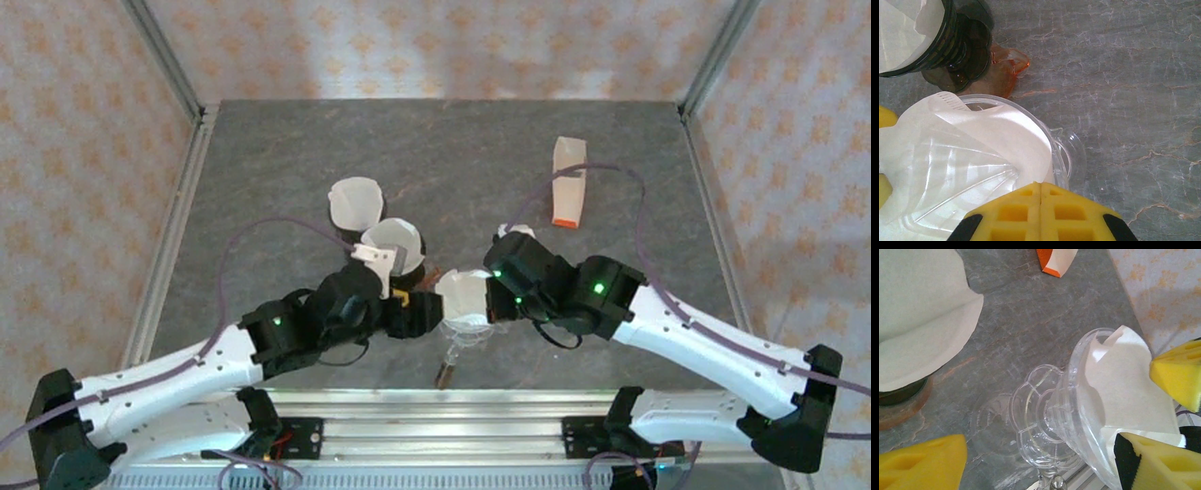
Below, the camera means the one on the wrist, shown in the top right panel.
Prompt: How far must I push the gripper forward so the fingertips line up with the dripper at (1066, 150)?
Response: Roughly 16.3cm.

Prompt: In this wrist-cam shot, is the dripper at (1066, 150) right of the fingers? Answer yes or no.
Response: Yes.

